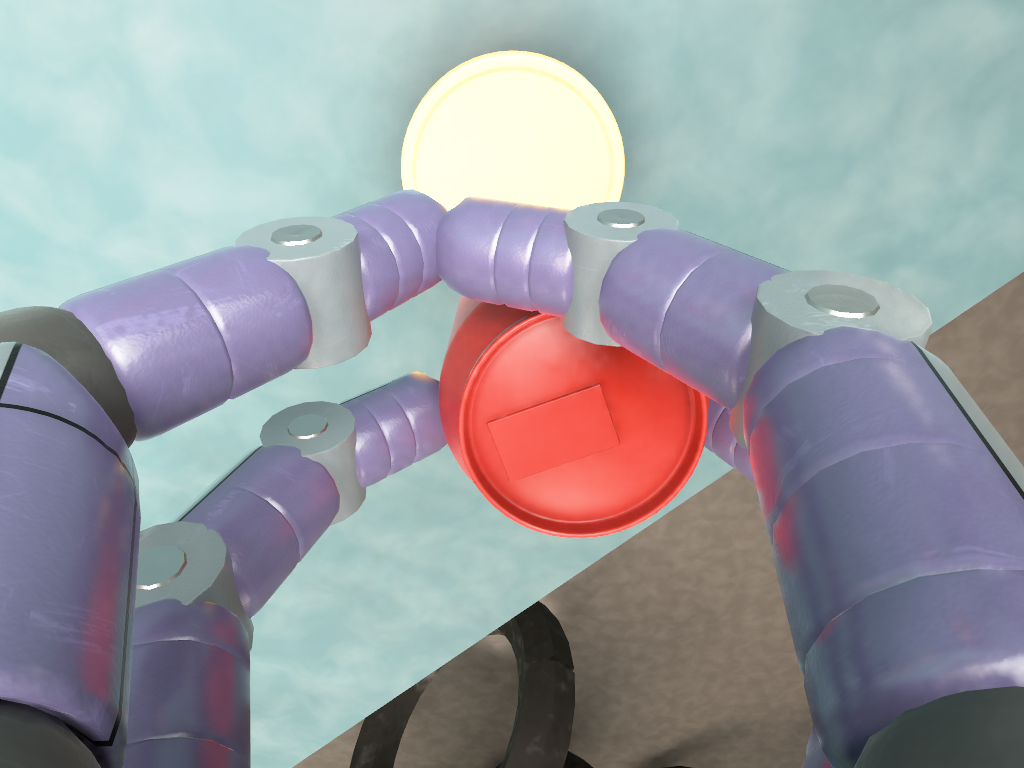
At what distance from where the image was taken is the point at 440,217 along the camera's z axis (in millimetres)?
128

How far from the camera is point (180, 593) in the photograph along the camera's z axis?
10.5 cm

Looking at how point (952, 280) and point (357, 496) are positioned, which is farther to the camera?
point (952, 280)

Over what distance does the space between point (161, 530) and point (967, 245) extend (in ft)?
1.482

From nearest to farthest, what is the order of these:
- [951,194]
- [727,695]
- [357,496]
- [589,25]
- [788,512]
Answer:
[788,512]
[357,496]
[589,25]
[951,194]
[727,695]

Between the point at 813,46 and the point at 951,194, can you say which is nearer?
the point at 813,46

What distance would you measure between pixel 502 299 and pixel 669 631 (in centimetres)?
197.4

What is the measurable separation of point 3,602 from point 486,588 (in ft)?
1.748

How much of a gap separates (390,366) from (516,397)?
1.045 feet

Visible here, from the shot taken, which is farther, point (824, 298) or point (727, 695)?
point (727, 695)

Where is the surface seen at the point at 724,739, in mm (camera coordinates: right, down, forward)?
(683, 1143, 2213)

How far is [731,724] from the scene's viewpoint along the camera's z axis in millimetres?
2168

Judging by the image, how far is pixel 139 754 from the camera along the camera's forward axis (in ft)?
0.273

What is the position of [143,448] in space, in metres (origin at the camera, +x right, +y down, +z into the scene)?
(-0.256, 0.045, 0.477)

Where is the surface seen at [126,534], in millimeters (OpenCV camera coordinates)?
(-37, 15, 67)

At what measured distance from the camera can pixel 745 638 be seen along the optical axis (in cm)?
193.9

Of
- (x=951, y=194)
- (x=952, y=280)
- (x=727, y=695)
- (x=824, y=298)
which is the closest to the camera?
(x=824, y=298)

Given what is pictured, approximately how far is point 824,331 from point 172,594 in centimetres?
9.9

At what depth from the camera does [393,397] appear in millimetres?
152

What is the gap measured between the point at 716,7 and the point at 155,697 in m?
0.366

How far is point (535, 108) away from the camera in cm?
30.6

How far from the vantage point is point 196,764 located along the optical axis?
0.085 metres

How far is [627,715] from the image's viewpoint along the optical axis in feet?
6.992
